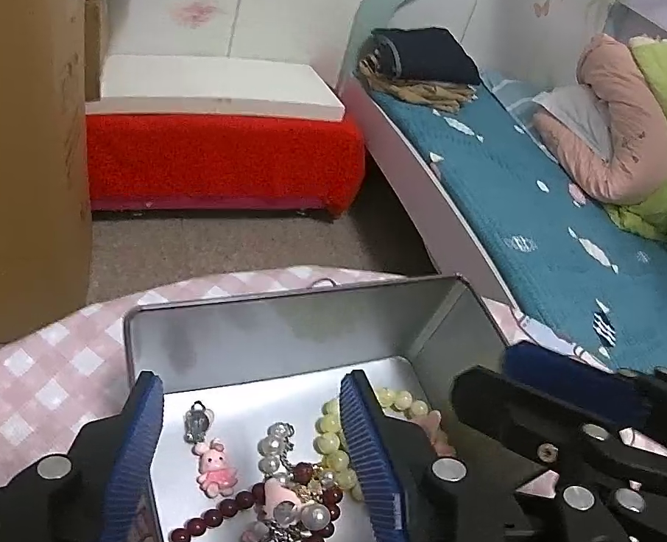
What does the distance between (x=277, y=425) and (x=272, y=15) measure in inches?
52.58

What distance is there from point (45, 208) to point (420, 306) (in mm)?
698

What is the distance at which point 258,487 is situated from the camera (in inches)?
6.70

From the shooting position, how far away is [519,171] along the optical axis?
1.17m

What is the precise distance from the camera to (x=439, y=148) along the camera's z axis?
1.10 meters

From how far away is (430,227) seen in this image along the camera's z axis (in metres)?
1.07

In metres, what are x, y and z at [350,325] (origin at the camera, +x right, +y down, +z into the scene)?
(0.008, 0.023, 0.195)

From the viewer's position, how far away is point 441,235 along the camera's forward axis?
1.03 meters

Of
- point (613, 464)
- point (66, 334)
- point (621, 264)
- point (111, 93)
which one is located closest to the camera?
point (613, 464)

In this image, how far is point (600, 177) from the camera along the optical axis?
1.19 m

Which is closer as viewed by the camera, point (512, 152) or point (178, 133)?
point (178, 133)

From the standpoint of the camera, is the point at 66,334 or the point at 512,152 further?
the point at 512,152

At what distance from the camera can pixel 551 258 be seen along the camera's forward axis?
919 millimetres

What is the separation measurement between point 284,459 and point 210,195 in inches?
43.67

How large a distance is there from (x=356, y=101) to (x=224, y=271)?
2.182 feet

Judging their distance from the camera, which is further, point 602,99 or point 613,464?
point 602,99

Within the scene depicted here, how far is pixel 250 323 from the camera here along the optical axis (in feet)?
0.55

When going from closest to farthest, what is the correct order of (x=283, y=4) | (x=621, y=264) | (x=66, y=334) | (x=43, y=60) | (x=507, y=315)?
1. (x=66, y=334)
2. (x=507, y=315)
3. (x=43, y=60)
4. (x=621, y=264)
5. (x=283, y=4)

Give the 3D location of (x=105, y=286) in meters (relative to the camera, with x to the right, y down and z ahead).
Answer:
(-0.569, 0.041, 1.044)

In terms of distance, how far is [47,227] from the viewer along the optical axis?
2.233ft

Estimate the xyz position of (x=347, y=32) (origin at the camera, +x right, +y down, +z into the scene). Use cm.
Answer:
(6.8, -76.4, 133.3)

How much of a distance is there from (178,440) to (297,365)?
64mm

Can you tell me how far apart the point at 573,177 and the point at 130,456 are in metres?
1.47
